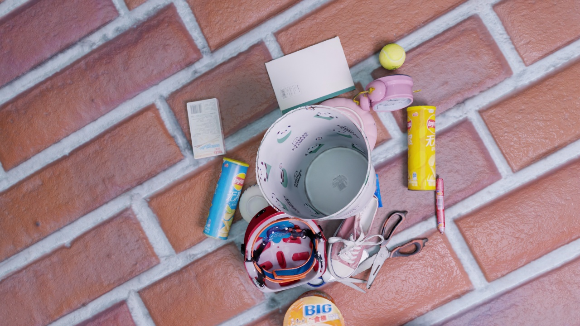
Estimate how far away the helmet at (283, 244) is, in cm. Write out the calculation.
Opposite edges: (271, 206), (271, 292)
True size across the view ≈ 21.5 cm
Size in pixels = 292 - 206 = 86 px
Focal length ≈ 420 px
Depth = focal length * true size / size in pixels = 420 * 21.5 / 86 = 105.0 cm
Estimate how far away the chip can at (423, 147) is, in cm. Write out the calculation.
Opposite edges: (421, 105), (421, 190)
True size across the view ≈ 21.5 cm
Size in pixels = 190 - 105 = 85 px
Depth = focal length * true size / size in pixels = 420 * 21.5 / 85 = 106.2 cm
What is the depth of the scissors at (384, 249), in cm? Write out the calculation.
Opposite edges: (366, 285), (427, 239)
True size across the view ≈ 20.0 cm
Size in pixels = sqrt((427 - 366)^2 + (285 - 239)^2) = 76 px
Depth = focal length * true size / size in pixels = 420 * 20.0 / 76 = 110.5 cm
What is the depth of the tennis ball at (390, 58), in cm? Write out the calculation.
Opposite edges: (378, 56), (405, 56)
True size across the view ≈ 6.9 cm
Size in pixels = 405 - 378 = 27 px
Depth = focal length * true size / size in pixels = 420 * 6.9 / 27 = 107.3 cm
